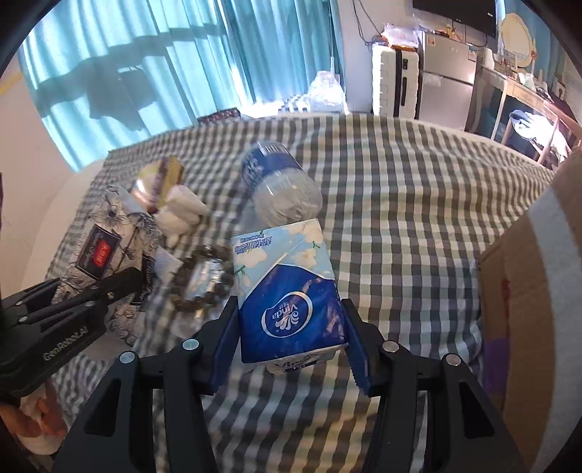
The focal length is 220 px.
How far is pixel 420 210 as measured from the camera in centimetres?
20.4

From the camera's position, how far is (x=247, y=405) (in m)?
0.141

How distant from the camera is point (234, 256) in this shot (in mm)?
118

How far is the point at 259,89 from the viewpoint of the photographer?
1.673m

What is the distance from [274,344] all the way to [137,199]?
296 mm

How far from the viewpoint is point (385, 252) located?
0.190 m

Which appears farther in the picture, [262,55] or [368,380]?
[262,55]

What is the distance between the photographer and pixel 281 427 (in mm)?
122

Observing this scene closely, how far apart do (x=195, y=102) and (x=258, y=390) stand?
1.734 m

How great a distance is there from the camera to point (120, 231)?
0.149 meters

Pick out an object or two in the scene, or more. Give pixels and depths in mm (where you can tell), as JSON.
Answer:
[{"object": "cardboard box", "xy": [524, 309]}, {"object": "beads", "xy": [204, 287], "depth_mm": 205}, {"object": "blue tissue pack", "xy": [287, 295], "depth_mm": 101}]

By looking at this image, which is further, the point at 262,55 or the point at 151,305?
the point at 262,55

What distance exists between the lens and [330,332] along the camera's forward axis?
0.092 m

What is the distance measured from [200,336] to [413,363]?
8.1cm

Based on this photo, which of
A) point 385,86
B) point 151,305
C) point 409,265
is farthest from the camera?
point 385,86

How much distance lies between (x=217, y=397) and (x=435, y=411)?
16.7 centimetres

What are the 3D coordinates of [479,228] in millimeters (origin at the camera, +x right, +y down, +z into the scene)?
(206, -17, 181)

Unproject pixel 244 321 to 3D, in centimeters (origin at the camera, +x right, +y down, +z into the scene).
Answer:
(-2.2, 3.6, 9.9)
